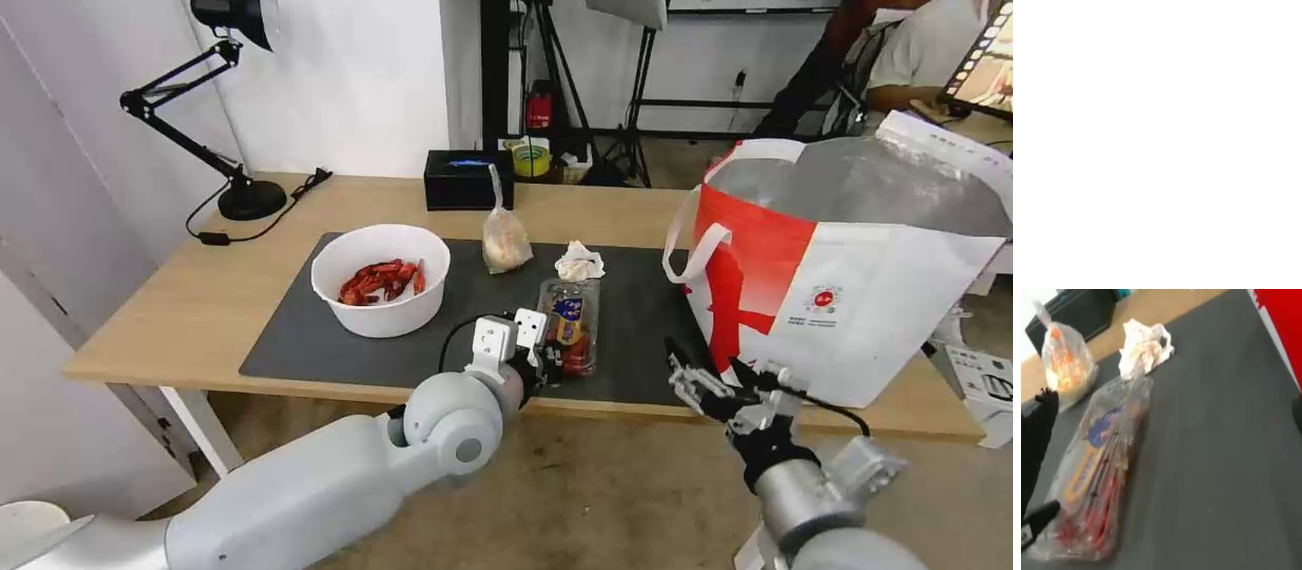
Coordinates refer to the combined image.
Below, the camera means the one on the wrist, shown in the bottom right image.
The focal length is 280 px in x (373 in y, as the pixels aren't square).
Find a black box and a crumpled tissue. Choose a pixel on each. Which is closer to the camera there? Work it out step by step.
Black box: pixel (1076, 310), depth ~ 68.9 cm
Crumpled tissue: pixel (1143, 346), depth ~ 45.9 cm
Comparison: 45.9 < 68.9
Closer to the camera: crumpled tissue
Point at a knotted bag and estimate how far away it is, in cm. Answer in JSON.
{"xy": [1064, 361], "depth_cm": 49.6}
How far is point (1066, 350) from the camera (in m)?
0.502
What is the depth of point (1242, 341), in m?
0.390
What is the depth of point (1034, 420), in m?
0.108
